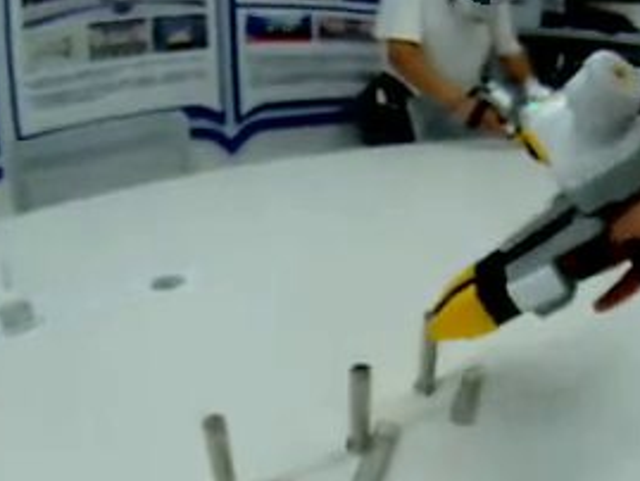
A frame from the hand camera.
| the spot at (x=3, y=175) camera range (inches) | 71.8 |
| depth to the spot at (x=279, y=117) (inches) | 99.7 |
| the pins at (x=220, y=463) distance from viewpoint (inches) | 9.1 |
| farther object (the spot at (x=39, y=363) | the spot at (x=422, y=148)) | spot at (x=422, y=148) |
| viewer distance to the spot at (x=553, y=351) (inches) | 15.1 |
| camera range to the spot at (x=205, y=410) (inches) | 12.8 |
